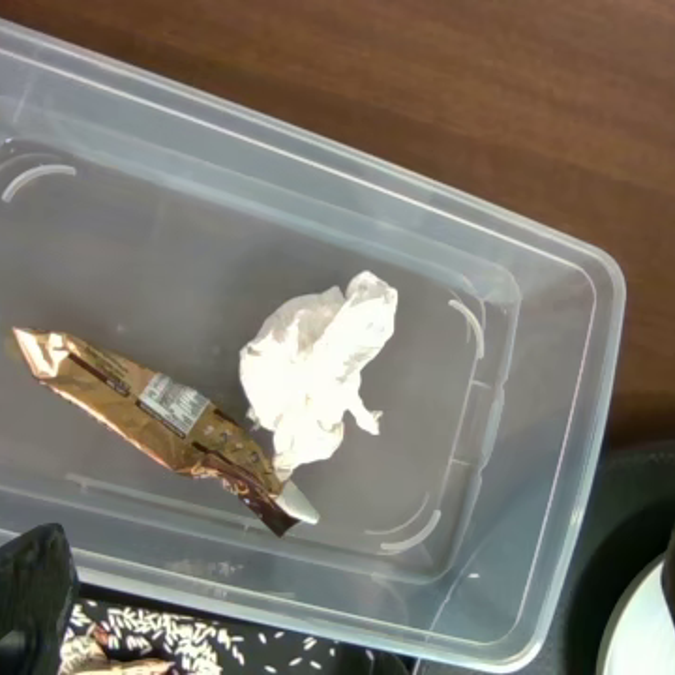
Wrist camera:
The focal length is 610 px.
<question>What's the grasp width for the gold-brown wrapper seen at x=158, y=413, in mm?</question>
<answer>37</answer>
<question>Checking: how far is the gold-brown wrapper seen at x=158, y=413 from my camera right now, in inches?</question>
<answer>12</answer>
